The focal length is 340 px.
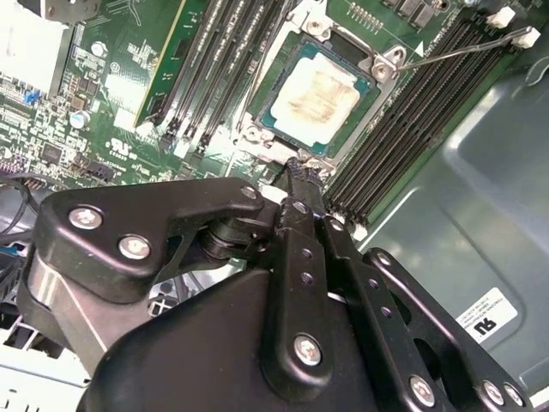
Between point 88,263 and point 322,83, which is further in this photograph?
point 322,83

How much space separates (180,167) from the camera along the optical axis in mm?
229

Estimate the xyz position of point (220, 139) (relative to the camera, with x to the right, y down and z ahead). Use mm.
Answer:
(-34, -42, 219)

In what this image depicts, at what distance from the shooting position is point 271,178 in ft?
0.772

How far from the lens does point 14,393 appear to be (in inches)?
8.65

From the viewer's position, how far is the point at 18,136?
21.4cm

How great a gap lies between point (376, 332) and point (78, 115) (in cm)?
20.8

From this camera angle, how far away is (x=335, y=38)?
7.42 inches

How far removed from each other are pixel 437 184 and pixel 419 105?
51 millimetres

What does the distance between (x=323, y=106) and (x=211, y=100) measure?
6.7 cm

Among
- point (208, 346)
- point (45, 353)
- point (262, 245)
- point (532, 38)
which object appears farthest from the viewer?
point (45, 353)

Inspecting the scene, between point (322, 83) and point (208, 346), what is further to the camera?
point (322, 83)

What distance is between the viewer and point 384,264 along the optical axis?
0.376 ft

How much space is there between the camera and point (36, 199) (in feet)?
0.797

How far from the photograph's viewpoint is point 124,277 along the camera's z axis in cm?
6.3

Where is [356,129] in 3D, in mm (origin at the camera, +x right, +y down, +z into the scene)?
(53, -48, 216)

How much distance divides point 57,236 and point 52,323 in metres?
0.023

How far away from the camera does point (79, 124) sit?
0.675ft

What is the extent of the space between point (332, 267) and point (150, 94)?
130 millimetres

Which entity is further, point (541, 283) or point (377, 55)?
point (377, 55)

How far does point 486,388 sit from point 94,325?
0.293 ft

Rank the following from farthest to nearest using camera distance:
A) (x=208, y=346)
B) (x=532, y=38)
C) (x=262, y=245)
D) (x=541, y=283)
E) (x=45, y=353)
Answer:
1. (x=45, y=353)
2. (x=532, y=38)
3. (x=541, y=283)
4. (x=262, y=245)
5. (x=208, y=346)

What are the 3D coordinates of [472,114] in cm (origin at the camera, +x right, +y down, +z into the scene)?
(12.7, -5.7, 21.5)
